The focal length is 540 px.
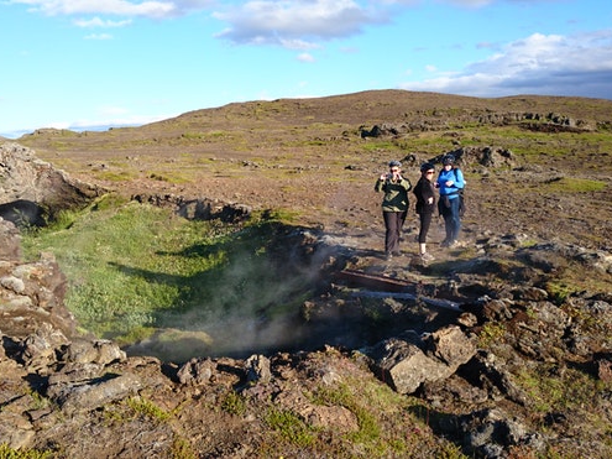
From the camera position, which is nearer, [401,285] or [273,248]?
[401,285]

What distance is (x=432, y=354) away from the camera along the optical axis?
930 centimetres

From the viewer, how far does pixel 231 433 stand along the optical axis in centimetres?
732

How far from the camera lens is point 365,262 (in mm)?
14798

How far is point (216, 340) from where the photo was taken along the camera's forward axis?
14.3 m

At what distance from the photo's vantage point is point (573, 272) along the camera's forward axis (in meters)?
12.3

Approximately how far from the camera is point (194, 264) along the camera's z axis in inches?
799

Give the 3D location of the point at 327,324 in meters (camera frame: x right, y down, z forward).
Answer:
(0.49, 2.26, 12.87)

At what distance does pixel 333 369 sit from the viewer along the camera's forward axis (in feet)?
29.1

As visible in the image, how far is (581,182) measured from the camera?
31.7 metres

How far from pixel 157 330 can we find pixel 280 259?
513cm

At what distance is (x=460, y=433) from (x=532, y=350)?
2707 mm

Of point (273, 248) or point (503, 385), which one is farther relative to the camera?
point (273, 248)

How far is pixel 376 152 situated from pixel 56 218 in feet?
134

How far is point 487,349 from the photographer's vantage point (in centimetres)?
970

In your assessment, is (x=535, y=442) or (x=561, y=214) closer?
(x=535, y=442)

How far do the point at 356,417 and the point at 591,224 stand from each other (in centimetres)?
1537

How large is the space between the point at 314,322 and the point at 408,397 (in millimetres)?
4671

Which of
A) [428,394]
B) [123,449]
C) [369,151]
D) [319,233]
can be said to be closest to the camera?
[123,449]

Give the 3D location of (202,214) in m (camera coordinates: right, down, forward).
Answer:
(-4.88, -0.70, 25.08)

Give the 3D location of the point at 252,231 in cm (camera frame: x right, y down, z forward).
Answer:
(-214, 10, 2155)

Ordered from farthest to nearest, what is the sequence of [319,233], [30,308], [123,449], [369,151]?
[369,151], [319,233], [30,308], [123,449]

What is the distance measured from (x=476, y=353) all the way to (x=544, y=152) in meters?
47.6
